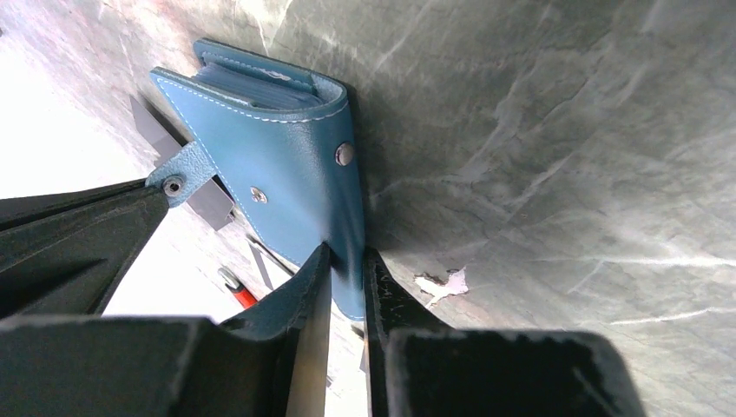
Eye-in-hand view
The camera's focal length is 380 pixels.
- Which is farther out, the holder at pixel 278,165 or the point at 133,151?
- The point at 133,151.
